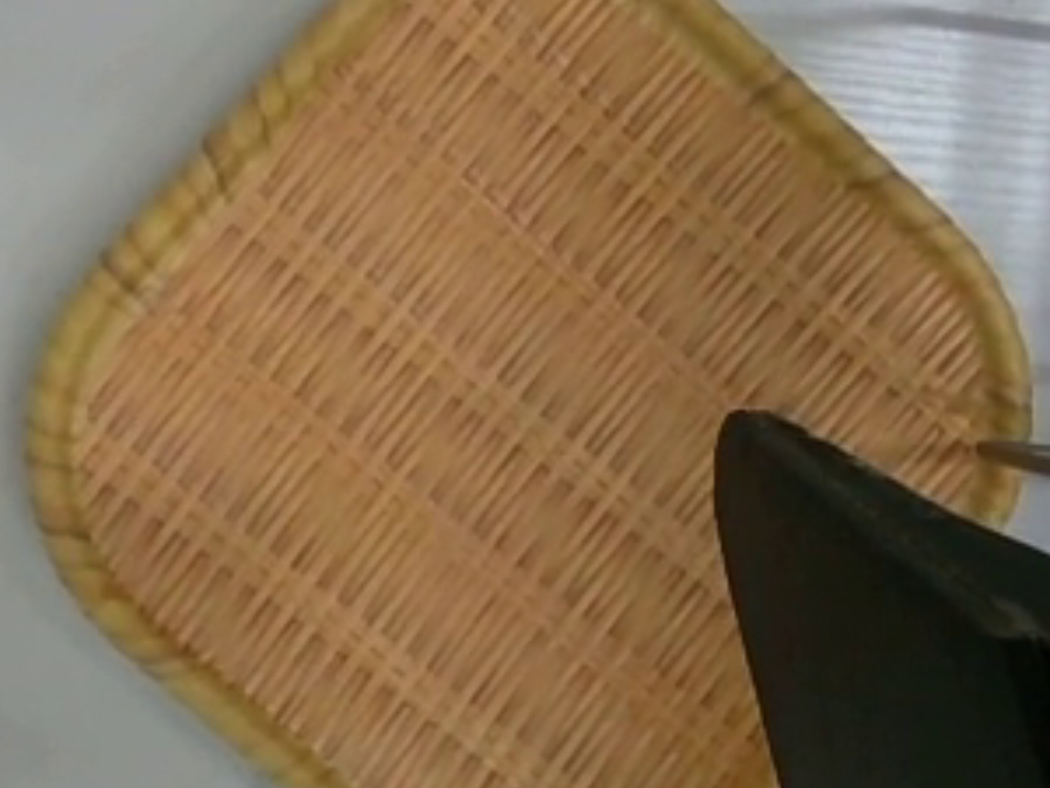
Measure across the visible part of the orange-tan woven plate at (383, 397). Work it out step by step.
Physical size ≈ 19.5 cm
Edges: (247, 749), (820, 101)
Size in the image = √((820 − 247)² + (749 − 101)²) = 865 px
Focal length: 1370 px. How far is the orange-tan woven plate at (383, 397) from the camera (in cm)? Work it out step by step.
Depth = focal length × physical size ÷ size in the image = 1370 × 19.5 ÷ 865 = 30.9 cm
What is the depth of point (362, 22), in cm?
30.6
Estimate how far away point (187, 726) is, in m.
0.327
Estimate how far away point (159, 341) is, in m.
0.309
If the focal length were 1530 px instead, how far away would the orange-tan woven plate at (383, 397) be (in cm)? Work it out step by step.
Depth = focal length × physical size ÷ size in the image = 1530 × 19.5 ÷ 865 = 34.5 cm
